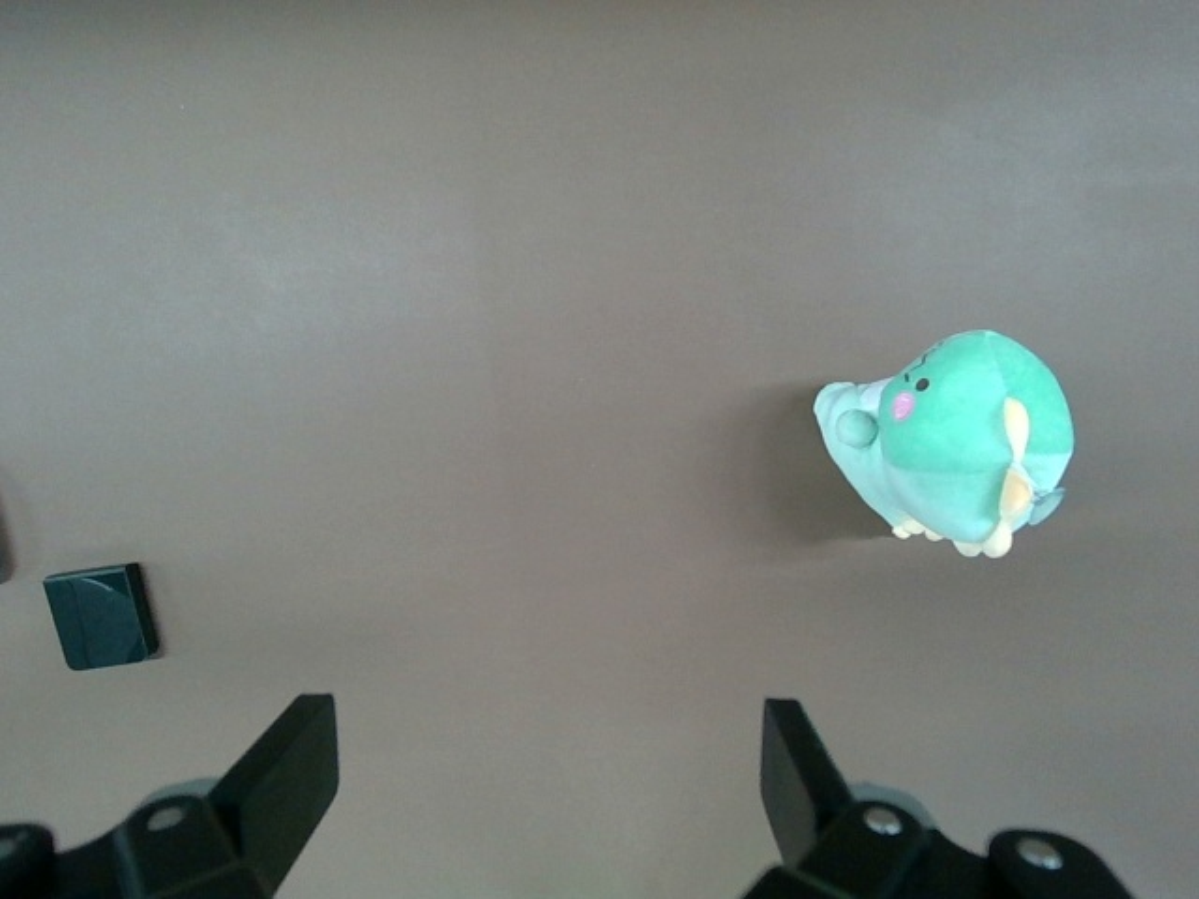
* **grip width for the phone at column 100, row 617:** 0.079m.
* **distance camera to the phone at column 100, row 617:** 0.603m.
